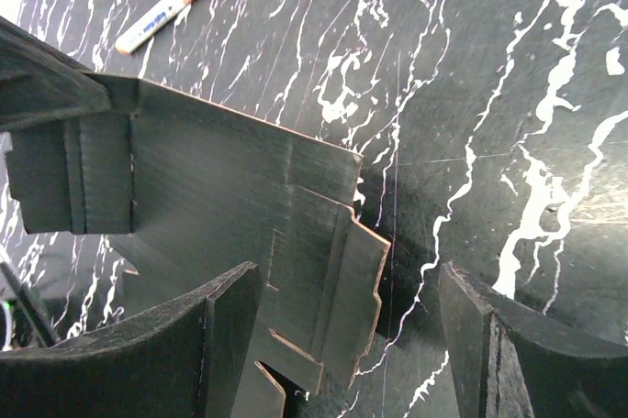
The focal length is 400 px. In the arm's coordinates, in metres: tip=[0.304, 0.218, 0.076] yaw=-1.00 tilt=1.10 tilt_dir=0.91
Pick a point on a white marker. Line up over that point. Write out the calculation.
White marker: pixel (151, 20)
Spot straight below the gripper: (362, 271)
Error right in the picture: about -0.232 m
Error up in the picture: about 0.213 m
Picture right, in the arm's axes = (cos(yaw), sin(yaw)) = (cos(-1.00), sin(-1.00)) = (0.540, -0.841)
Picture up, in the arm's axes = (-sin(yaw), cos(yaw)) = (0.841, 0.540)
Move = error right * picture right + error up * picture up = -0.232 * (0.540, -0.841) + 0.213 * (0.841, 0.540) = (0.054, 0.310) m
New position = tip + move = (0.304, 0.218) + (0.054, 0.310) = (0.358, 0.528) m
Distance to move = sqrt(0.054^2 + 0.310^2) = 0.315 m
Already lined up (within 0.02 m)? 0.315 >= 0.02, so no
